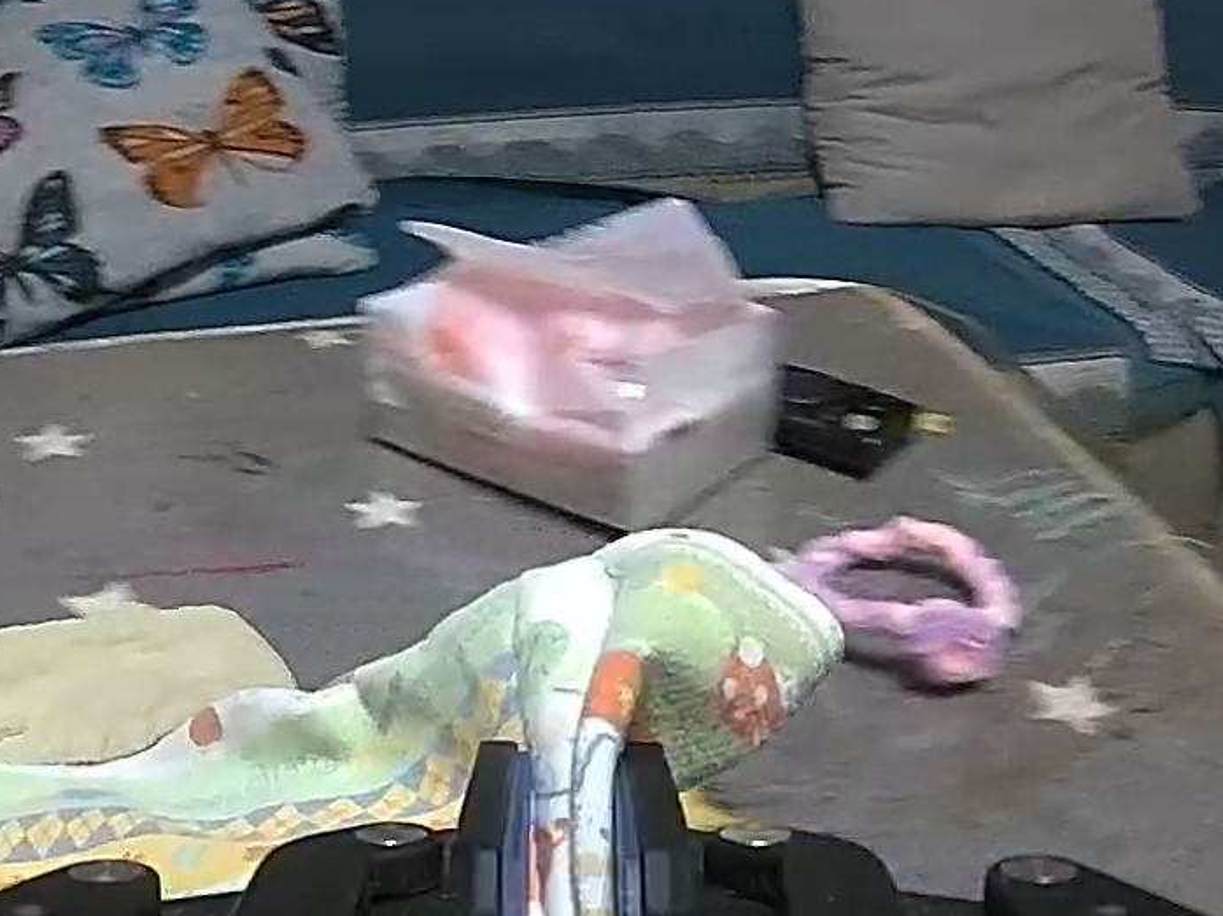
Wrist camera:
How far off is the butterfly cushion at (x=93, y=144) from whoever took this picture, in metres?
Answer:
The camera is 1.425 metres from the butterfly cushion at (x=93, y=144).
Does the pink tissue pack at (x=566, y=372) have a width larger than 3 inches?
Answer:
yes
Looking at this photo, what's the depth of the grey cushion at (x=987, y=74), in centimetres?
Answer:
Maybe 172.6 centimetres.
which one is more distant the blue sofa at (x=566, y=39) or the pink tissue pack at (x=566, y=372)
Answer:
Looks like the blue sofa.
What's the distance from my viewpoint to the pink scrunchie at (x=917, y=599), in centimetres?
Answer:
Looks like 37.0 centimetres.
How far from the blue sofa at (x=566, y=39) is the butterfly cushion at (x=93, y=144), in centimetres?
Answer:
Close to 69.8 centimetres.
